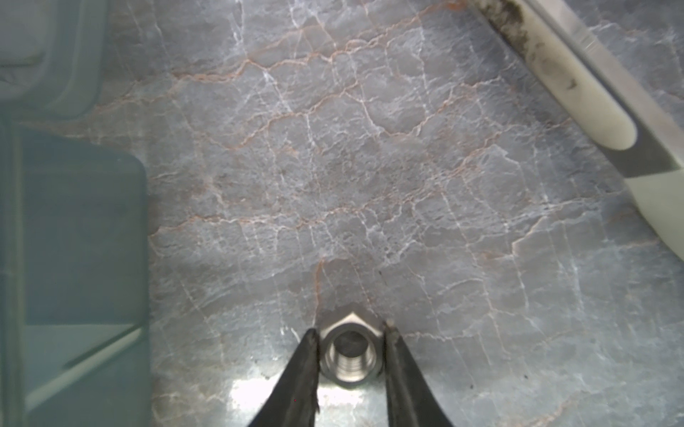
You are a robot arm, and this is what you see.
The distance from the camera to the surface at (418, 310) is 0.097 m.
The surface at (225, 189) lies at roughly 0.097 m from the camera.
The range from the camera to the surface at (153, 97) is 0.097 m.
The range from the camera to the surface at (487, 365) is 0.097 m.
